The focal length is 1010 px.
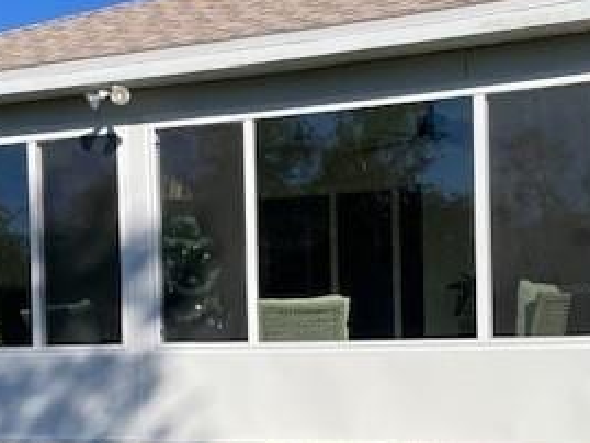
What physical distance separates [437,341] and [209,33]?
280cm

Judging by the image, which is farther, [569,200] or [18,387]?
[18,387]

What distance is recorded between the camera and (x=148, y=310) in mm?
7777

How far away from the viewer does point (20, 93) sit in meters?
8.11

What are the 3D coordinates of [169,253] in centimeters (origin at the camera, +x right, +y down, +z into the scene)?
(-94, 25, 779)

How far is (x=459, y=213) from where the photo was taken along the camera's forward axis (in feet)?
22.1

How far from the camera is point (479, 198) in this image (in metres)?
6.66

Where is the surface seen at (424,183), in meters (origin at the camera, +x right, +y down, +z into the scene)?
(0.89, -0.26, 6.92)

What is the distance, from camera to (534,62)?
6.57 metres

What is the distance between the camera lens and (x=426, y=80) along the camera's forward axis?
6.92 meters

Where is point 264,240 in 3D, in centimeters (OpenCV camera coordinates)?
(-22, 14, 741)

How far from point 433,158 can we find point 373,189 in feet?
1.53

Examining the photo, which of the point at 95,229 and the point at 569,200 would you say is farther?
the point at 95,229

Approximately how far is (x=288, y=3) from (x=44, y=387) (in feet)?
11.8

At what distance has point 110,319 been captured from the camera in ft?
26.1

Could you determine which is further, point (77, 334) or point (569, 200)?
point (77, 334)

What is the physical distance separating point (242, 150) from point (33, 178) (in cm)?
186

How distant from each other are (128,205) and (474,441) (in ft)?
10.6

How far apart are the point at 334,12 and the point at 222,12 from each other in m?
1.44

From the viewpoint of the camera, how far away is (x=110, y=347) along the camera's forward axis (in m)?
7.91

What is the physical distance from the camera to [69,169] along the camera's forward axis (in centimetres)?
826
